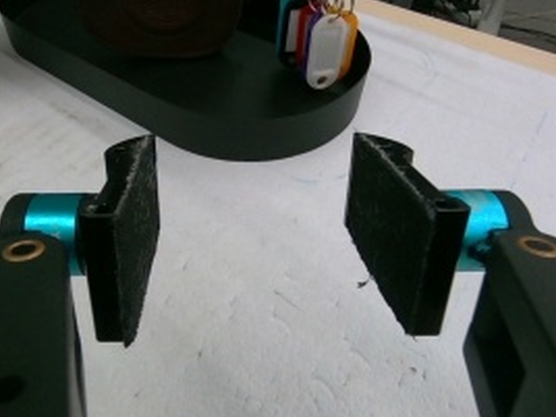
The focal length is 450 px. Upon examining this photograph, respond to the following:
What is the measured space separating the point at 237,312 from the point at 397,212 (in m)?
0.12

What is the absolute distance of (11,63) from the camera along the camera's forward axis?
0.30m

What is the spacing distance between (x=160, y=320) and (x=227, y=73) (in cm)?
18.9

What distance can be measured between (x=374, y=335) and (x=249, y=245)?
6.7cm

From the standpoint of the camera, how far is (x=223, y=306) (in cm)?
19.4

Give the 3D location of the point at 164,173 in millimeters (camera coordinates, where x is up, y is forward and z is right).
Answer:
(19, 244, -63)

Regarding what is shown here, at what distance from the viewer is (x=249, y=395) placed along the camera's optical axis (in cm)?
17.1

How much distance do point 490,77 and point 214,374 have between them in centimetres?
28.0

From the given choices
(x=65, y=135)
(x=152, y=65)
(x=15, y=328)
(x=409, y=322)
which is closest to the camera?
(x=15, y=328)

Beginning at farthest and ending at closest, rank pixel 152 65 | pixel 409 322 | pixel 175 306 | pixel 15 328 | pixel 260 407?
pixel 152 65
pixel 175 306
pixel 260 407
pixel 409 322
pixel 15 328

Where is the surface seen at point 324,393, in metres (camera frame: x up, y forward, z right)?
(-0.069, 0.175, 0.017)

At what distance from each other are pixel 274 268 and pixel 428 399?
0.08 metres

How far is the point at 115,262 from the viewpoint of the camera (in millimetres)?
78

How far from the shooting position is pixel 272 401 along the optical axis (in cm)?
17.1

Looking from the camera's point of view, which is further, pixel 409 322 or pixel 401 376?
pixel 401 376

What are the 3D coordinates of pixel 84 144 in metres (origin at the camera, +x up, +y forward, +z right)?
(0.038, 0.252, -0.114)

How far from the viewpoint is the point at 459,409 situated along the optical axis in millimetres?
178

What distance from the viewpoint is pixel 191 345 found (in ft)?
0.59

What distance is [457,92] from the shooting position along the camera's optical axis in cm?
31.8

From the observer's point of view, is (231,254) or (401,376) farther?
(231,254)

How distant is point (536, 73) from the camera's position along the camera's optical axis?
34.1 cm

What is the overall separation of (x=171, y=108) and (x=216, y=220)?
6.7 cm

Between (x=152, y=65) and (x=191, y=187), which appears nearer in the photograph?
(x=191, y=187)
